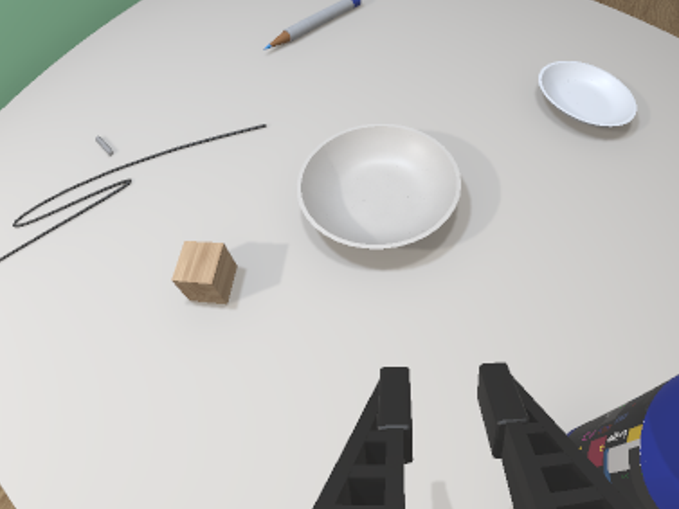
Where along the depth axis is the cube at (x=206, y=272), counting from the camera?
269 millimeters.
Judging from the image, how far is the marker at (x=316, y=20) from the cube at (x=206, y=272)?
326 millimeters.
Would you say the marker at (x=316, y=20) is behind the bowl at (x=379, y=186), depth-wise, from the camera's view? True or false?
True.
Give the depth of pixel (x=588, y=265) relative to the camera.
272 millimeters.
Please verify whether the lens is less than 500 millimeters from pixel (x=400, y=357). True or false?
True.
